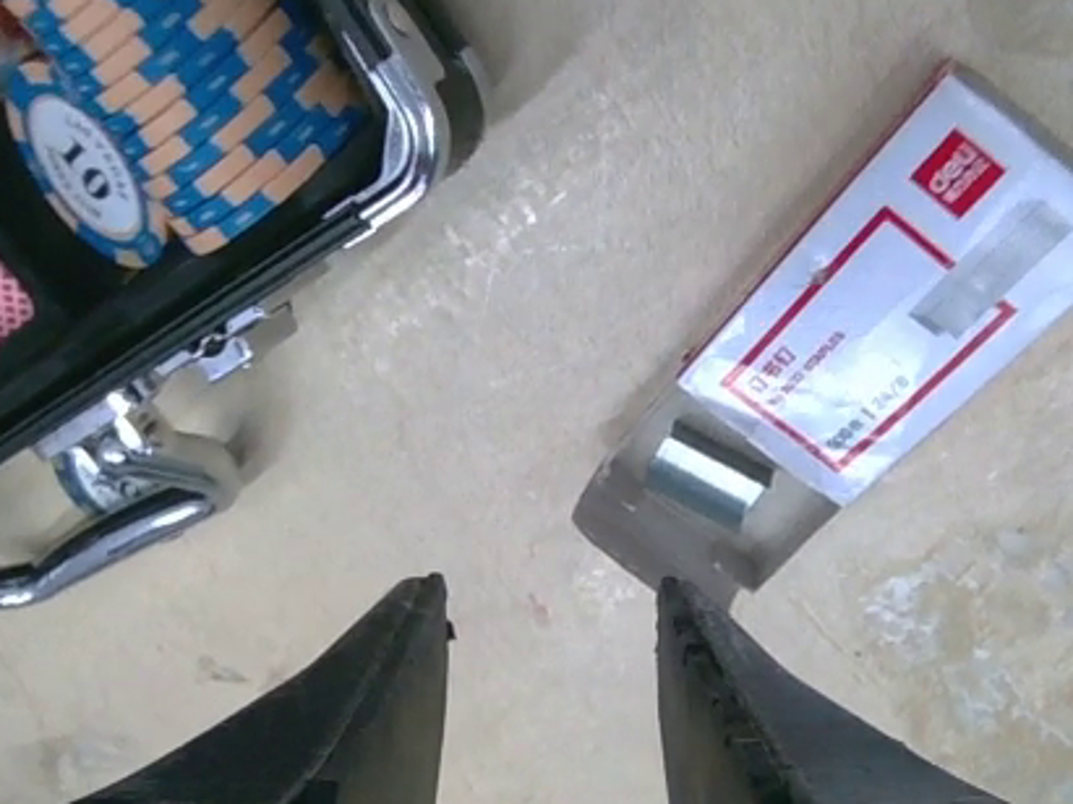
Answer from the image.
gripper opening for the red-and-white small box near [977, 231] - 3.8cm
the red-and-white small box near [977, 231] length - 6.9cm
